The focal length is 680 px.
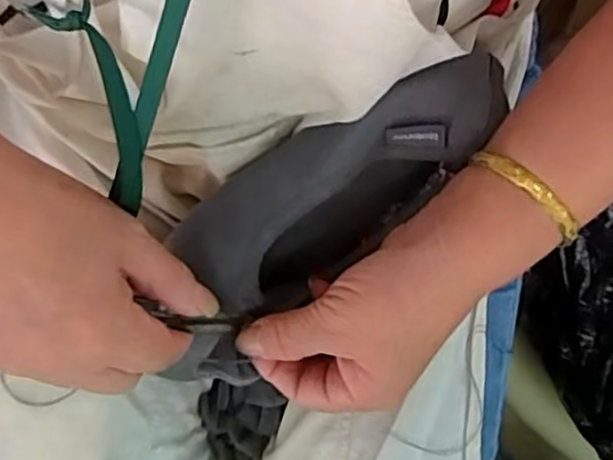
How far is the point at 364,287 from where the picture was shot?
307 mm

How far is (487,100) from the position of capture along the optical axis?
339mm

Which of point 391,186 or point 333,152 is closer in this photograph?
point 333,152

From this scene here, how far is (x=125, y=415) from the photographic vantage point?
373 mm

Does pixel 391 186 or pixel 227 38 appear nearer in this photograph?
pixel 227 38

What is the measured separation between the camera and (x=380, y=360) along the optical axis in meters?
0.306

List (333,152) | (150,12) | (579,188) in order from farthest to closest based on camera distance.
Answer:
(333,152)
(579,188)
(150,12)

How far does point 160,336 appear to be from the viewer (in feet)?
1.000

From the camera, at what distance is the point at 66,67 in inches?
12.16

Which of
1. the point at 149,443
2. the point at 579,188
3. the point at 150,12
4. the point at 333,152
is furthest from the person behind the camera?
the point at 149,443

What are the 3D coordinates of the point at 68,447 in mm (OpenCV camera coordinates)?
(-126, 116, 362)

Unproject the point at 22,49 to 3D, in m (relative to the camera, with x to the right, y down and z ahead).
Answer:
(-0.132, -0.084, 0.316)

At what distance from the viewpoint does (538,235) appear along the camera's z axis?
29.6 centimetres

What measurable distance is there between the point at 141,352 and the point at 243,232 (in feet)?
0.266

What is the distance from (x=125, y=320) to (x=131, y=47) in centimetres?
11.1

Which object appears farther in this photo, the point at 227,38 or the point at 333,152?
the point at 333,152

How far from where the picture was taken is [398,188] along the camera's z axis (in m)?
0.385

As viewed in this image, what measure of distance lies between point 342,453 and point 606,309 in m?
0.293

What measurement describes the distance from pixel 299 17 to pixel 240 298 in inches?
6.33

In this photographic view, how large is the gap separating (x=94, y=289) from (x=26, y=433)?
0.144 metres

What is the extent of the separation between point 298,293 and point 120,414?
0.118 meters

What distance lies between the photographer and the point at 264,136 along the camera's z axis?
0.356m

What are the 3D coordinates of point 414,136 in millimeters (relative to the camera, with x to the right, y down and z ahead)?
(54, -47, 341)
